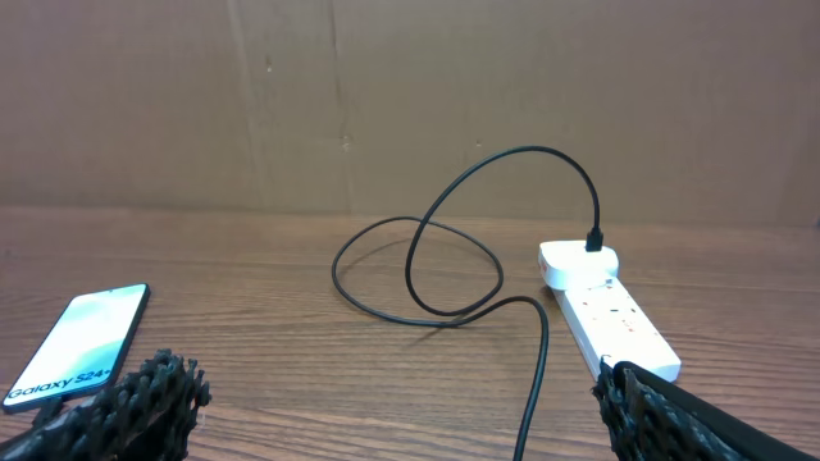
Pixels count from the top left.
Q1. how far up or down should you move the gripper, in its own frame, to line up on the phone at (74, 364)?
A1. down by 18.3 centimeters

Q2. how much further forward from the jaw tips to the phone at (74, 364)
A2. 20.0 centimeters

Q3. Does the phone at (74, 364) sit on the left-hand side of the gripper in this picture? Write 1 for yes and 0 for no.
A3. 1

